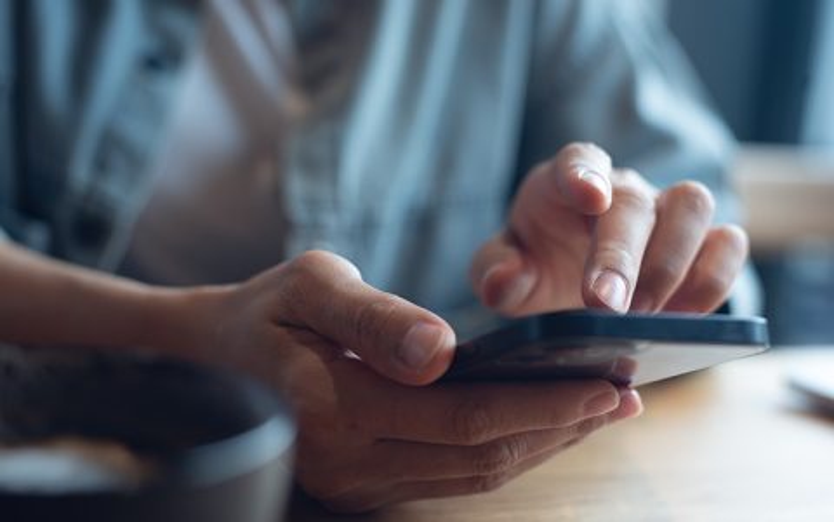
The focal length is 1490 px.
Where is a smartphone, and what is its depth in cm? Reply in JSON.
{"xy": [608, 345], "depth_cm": 48.8}
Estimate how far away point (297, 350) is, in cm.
59.7
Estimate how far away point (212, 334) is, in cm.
66.0
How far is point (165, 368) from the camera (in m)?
0.490
